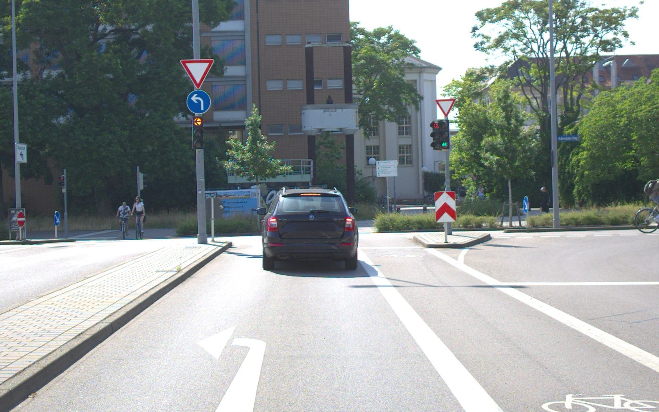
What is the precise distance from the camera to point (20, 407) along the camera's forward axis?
7.97m

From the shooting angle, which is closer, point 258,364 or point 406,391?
point 406,391

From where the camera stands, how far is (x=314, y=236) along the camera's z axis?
20520 millimetres

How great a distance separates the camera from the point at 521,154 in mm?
54043

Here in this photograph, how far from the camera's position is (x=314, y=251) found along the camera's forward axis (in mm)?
20438

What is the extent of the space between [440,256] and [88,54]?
52953 millimetres

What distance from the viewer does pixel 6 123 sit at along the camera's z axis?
6377 centimetres

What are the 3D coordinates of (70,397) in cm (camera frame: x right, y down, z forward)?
(-183, 138, 839)

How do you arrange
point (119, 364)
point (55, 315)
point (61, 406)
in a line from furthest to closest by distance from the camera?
point (55, 315)
point (119, 364)
point (61, 406)

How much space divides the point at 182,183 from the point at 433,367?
215 feet

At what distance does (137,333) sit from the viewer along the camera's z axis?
11965 mm

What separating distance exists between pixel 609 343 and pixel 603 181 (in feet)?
201

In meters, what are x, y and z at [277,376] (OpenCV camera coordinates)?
(-0.39, 1.39, 9.38)

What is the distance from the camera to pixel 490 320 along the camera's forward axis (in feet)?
43.9

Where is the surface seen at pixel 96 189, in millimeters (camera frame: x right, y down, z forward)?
(-13180, -702, 67149)

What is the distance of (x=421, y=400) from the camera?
8.38 metres

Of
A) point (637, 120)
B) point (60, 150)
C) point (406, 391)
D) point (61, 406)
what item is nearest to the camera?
point (61, 406)

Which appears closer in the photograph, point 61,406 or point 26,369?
point 61,406

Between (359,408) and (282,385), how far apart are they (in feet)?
3.87

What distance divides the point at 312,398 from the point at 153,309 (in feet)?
19.8

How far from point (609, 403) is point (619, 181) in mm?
64081

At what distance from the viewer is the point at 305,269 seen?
20.9 m

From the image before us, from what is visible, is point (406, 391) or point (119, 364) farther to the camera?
point (119, 364)
